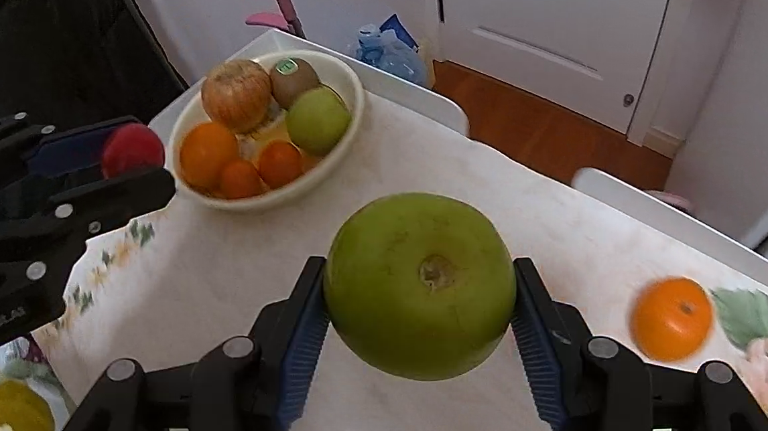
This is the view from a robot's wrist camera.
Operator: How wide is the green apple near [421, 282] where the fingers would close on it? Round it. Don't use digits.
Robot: Five centimetres
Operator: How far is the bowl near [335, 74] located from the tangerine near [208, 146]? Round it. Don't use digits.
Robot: Fifteen centimetres
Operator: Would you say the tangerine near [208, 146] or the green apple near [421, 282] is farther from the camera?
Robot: The tangerine
